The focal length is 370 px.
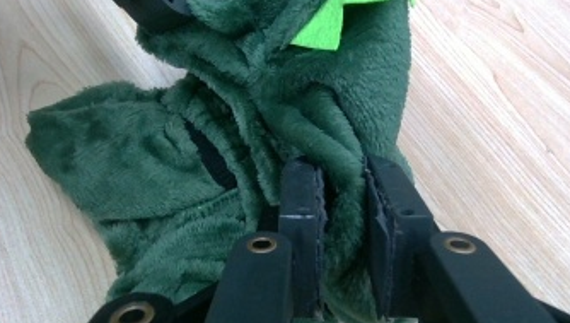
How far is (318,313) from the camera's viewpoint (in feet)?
0.254

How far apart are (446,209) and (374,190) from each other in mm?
117

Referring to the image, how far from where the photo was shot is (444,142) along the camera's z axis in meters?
0.201

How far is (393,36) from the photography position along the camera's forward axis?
96mm

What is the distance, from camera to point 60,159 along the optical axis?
151 mm

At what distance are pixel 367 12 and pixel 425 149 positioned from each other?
4.74 inches

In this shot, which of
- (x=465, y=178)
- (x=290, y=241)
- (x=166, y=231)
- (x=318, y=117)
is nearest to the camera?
(x=290, y=241)

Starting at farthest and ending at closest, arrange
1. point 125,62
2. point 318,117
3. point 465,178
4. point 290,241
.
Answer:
point 125,62
point 465,178
point 318,117
point 290,241

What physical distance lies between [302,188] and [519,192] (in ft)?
0.529

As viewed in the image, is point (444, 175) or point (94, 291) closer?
point (94, 291)

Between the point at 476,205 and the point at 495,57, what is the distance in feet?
0.360

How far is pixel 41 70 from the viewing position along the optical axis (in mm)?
206

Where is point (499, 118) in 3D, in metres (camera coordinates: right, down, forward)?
(0.127, -0.025, 0.211)

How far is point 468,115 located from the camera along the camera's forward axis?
0.691 feet

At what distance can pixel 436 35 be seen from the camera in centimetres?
23.8

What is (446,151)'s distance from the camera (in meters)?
0.199

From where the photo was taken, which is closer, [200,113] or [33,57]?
[200,113]

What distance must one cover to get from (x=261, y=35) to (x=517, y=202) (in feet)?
0.525

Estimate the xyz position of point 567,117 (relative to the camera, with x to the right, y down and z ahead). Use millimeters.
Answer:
(173, -27, 215)

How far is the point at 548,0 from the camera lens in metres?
0.263

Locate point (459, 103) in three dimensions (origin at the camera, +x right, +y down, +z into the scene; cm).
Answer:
(10.4, -3.5, 21.5)

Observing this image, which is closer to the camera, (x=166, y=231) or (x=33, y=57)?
(x=166, y=231)

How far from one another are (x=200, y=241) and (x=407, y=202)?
93 mm
